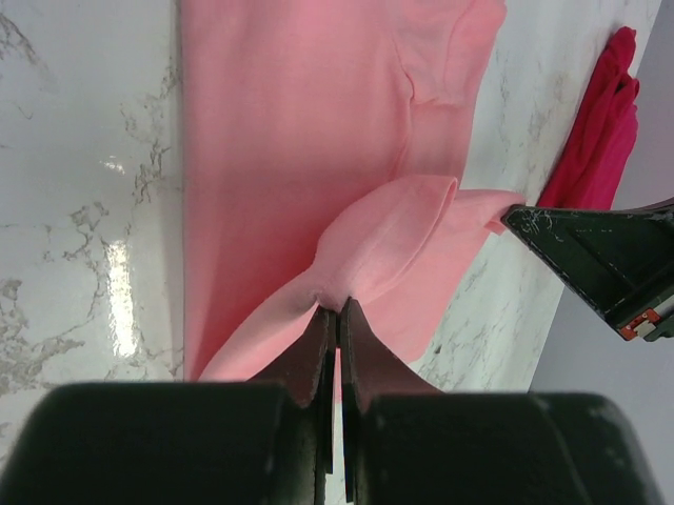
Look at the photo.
1. Work out how far the surface at (623,113) is from the surface at (326,271). Roughly is fine.
~42cm
2. Give me the difference in range between the surface at (625,190) and the surface at (602,296), the first being farther. Roughly is fine.
~37cm
3. Please give distance of the surface at (602,296) from the surface at (207,372). Roughly is fine.
~22cm
4. Between the surface at (93,93) and the surface at (378,47), what's the distance? Roughly is fine.
~14cm
5. From the camera's point of view, which is nearer: the surface at (326,271) or the surface at (207,372)?
The surface at (326,271)
6. For the surface at (378,47) and the surface at (93,93), how much farther from the camera is the first? Roughly is fine.
~8cm
